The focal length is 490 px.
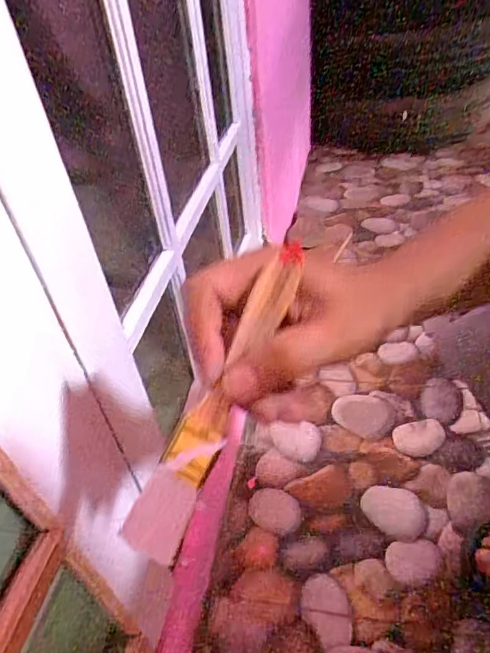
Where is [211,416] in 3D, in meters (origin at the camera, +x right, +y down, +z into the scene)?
(-0.016, 0.043, 0.231)

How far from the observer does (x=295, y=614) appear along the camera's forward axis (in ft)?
2.075

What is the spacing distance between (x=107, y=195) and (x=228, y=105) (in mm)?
567

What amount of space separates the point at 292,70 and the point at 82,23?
649mm

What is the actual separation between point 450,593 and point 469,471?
0.639ft

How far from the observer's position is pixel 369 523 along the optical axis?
714 mm

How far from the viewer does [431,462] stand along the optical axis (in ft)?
2.525

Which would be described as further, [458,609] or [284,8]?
[284,8]

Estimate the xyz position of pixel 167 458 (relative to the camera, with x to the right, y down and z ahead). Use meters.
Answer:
(-0.037, 0.063, 0.232)

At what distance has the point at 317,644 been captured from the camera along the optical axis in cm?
60.7

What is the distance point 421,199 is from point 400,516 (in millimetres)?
894

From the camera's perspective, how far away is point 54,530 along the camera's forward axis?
11.62 inches

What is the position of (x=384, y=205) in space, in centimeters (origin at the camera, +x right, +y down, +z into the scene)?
(36.6, -31.9, 127.4)

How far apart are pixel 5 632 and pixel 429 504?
625mm

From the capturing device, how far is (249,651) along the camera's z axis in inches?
23.87

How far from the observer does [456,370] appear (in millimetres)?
513

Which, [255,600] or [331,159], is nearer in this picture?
[255,600]

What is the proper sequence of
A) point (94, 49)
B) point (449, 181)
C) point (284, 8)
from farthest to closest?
point (449, 181)
point (284, 8)
point (94, 49)

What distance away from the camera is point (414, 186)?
1.364 metres

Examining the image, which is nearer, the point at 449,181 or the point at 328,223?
the point at 328,223

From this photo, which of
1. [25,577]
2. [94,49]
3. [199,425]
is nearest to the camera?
[199,425]

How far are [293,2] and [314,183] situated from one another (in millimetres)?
717

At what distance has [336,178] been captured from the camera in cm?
144.7
